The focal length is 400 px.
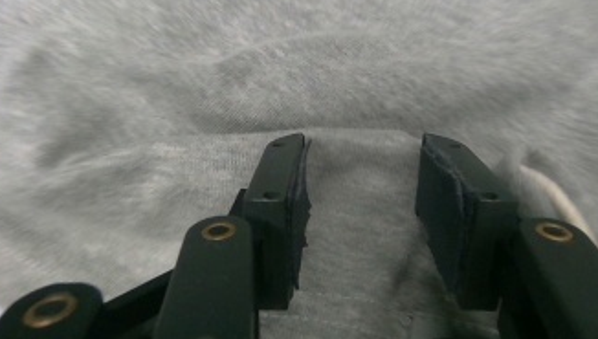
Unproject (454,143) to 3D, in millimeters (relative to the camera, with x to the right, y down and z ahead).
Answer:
(38, -6, 94)

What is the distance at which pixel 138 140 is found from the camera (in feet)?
0.40

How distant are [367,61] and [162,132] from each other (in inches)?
2.53

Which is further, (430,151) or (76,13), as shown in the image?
(76,13)

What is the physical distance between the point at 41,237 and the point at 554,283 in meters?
0.12

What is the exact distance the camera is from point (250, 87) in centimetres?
11.9

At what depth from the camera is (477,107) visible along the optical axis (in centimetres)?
10.5

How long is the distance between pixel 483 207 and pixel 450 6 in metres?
0.07

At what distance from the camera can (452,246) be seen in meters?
0.08

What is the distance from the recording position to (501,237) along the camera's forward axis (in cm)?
7.2

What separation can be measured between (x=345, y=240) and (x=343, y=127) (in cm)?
3.2

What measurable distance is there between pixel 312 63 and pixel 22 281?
0.10 meters

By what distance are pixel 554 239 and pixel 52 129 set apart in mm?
133

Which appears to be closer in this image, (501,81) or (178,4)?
(501,81)

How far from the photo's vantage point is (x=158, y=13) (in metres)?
0.13

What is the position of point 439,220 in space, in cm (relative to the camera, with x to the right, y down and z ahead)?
(3.1, 1.1, 8.7)

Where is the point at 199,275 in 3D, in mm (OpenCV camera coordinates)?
(-15, 16, 63)

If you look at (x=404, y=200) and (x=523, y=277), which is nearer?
(x=523, y=277)

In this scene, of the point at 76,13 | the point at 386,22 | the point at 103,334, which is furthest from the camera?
the point at 76,13

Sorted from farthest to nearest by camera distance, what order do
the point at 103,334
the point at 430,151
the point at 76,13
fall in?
1. the point at 76,13
2. the point at 430,151
3. the point at 103,334

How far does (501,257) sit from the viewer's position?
0.07 meters

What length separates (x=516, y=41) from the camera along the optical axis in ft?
0.35

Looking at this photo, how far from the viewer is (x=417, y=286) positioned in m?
0.10
